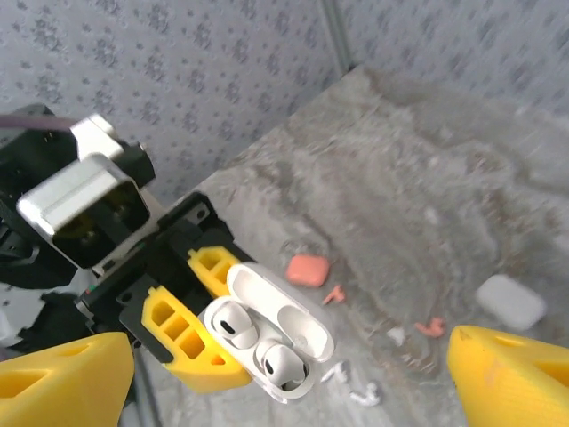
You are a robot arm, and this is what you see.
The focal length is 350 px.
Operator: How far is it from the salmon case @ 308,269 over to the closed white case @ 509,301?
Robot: 239 millimeters
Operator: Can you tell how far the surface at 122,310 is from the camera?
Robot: 173 millimeters
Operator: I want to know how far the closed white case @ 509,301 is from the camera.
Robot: 360 millimeters
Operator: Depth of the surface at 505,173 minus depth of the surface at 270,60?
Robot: -302 millimeters
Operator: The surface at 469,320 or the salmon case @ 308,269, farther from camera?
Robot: the salmon case @ 308,269
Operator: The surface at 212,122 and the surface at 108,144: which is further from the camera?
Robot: the surface at 212,122
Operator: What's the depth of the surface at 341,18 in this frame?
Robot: 801 millimeters
